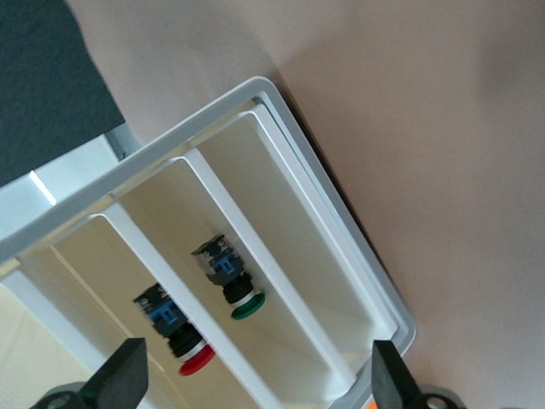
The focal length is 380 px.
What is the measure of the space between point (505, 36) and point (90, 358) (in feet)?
0.942

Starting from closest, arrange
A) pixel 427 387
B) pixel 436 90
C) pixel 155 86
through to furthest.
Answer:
1. pixel 436 90
2. pixel 427 387
3. pixel 155 86

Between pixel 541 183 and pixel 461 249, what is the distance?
3.21 inches

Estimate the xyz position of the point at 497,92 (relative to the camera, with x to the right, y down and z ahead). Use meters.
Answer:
(0.111, -0.055, 0.186)

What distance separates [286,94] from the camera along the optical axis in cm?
31.1

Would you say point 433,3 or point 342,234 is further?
point 342,234

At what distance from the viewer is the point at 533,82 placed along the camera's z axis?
0.171m

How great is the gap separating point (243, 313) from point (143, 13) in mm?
328

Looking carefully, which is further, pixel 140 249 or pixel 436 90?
pixel 140 249

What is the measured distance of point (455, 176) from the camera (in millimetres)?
232

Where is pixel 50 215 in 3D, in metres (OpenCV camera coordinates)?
(-0.128, 0.006, 0.222)

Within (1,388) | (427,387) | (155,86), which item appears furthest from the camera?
(155,86)

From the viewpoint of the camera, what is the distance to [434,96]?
0.213 meters

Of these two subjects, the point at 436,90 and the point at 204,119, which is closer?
the point at 436,90

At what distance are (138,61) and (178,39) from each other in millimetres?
129

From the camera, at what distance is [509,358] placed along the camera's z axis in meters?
0.289

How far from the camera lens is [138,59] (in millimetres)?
488

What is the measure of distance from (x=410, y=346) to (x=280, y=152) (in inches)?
9.03

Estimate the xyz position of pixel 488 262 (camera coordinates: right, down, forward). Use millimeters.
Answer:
(146, 39, 251)

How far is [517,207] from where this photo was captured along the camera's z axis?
8.34 inches

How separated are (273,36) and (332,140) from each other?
0.088 meters

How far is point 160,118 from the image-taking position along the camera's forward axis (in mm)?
552

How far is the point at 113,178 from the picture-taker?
0.240 meters
